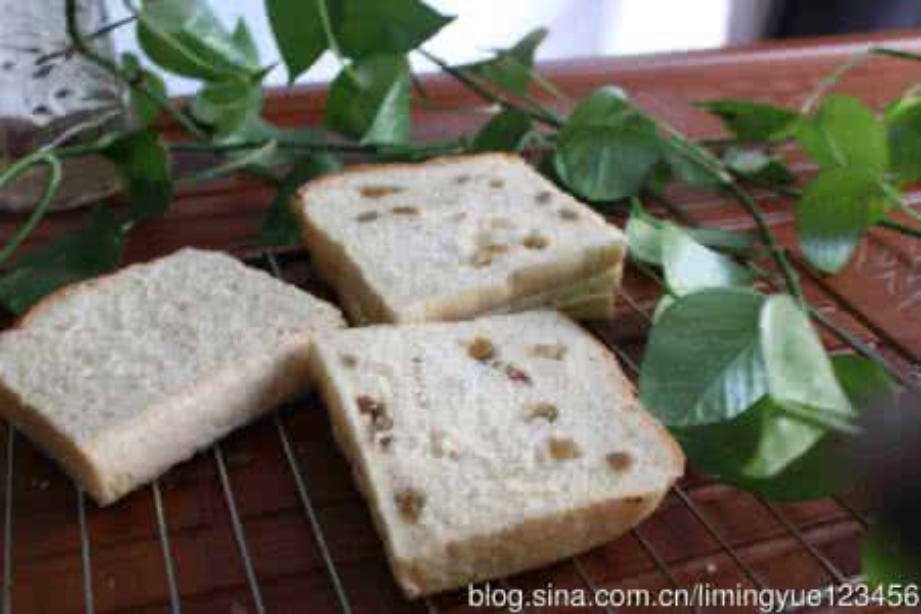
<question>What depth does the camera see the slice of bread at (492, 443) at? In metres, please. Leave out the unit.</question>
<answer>0.473</answer>
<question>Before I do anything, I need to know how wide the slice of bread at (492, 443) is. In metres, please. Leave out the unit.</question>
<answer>0.110</answer>
